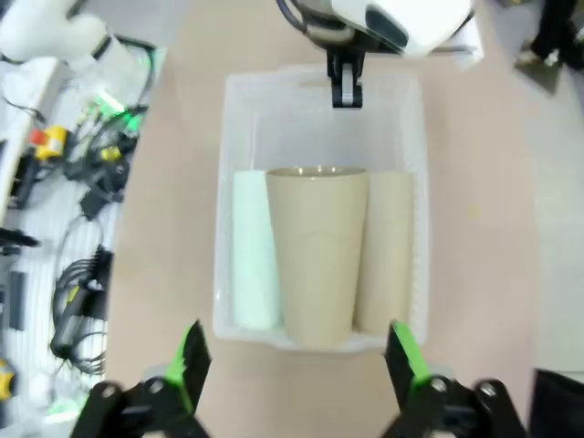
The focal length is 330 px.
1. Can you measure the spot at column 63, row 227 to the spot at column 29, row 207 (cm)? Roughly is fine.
Best guess: 17cm.
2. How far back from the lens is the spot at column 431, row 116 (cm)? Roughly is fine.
Close to 41cm.
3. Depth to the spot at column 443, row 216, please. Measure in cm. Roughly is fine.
Approximately 38cm.
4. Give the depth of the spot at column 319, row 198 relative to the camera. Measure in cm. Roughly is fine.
Close to 24cm.
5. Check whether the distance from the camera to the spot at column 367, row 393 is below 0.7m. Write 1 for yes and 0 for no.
1
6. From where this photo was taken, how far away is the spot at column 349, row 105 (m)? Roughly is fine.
Around 0.28m.
